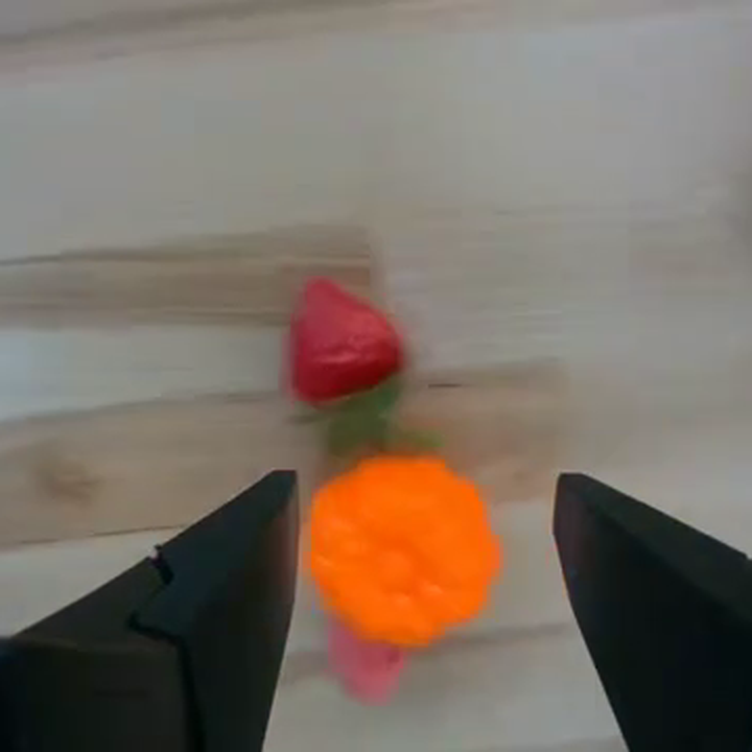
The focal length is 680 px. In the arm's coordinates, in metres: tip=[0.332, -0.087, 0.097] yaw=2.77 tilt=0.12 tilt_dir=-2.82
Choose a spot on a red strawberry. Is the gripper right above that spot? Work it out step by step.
Red strawberry: pixel (337, 339)
Where the gripper would land: (382, 386)
Error right in the picture ~ -0.011 m
Error up in the picture ~ 0.013 m
Picture right, in the arm's axes = (cos(yaw), sin(yaw)) = (cos(2.77), sin(2.77)) = (-0.932, 0.363)
Picture up, in the arm's axes = (-sin(yaw), cos(yaw)) = (-0.363, -0.932)
Move = error right * picture right + error up * picture up = -0.011 * (-0.932, 0.363) + 0.013 * (-0.363, -0.932) = (0.006, -0.016) m
New position = tip + move = (0.332, -0.087) + (0.006, -0.016) = (0.338, -0.103) m
Distance to move = sqrt(0.006**2 + (-0.016)**2) = 0.017 m
Lined up (within 0.02 m)? 0.017 < 0.02, so yes
